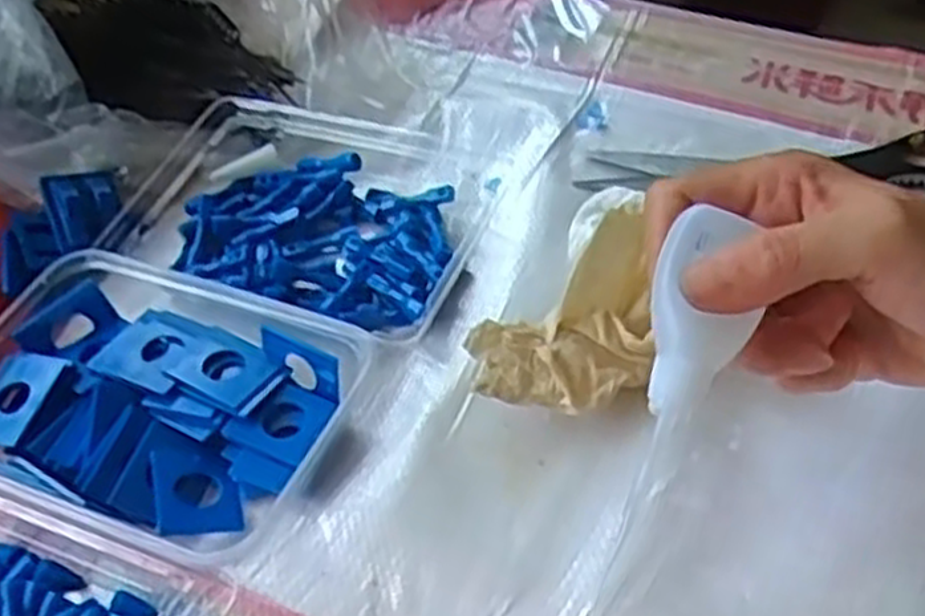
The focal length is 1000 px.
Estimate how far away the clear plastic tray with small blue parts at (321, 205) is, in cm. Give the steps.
Opposite edges: (160, 164), (467, 261)
Real size: about 15.6 cm
Apparent size = sqrt((467 - 160)^2 + (261 - 164)^2) = 322 px
Depth = focal length * real size / apparent size = 1000 * 15.6 / 322 = 48.4 cm
